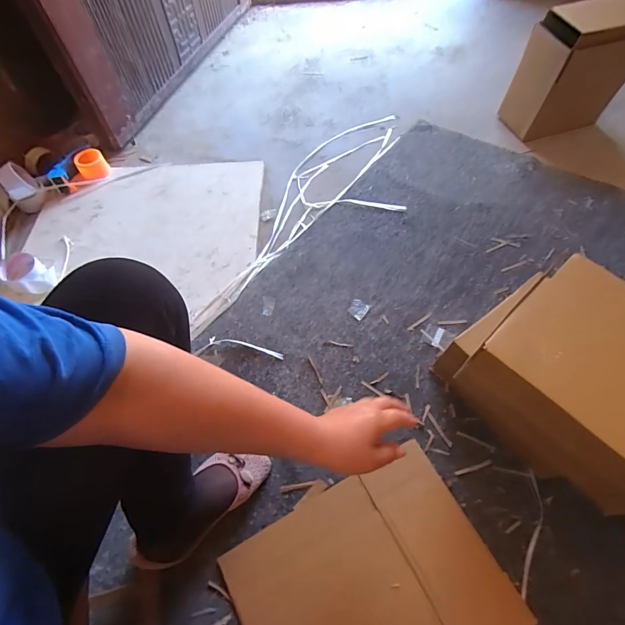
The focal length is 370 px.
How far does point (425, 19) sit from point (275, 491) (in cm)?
167.4

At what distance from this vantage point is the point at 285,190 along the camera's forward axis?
1.021 m

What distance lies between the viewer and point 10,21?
2.999 feet

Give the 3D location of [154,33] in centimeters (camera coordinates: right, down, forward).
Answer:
(-50.2, -88.4, 117.5)

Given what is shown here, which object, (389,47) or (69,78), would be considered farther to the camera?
(389,47)

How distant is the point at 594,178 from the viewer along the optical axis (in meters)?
1.017

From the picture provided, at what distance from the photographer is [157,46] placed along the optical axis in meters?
1.184

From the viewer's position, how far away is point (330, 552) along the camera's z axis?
603 mm

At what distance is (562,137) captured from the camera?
108.1cm

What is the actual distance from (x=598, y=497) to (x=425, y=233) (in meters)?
0.632

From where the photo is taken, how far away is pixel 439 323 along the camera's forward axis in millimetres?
800

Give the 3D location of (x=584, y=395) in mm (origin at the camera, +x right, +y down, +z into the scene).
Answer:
(349, 106, 474)

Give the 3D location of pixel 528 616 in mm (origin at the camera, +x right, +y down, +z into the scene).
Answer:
(319, 449, 547)

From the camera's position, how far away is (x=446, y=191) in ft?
3.302

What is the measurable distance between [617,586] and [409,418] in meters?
0.482

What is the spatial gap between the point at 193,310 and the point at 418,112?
935 mm

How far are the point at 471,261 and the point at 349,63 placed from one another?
912 mm

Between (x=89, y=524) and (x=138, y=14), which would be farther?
(x=138, y=14)

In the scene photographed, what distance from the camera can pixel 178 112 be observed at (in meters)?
1.215

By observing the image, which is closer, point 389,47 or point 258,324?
point 258,324

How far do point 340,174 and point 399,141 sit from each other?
0.220 metres

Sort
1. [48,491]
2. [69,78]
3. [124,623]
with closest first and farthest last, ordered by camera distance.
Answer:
[48,491]
[124,623]
[69,78]

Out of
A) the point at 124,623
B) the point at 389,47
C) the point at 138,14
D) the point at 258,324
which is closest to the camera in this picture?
the point at 124,623
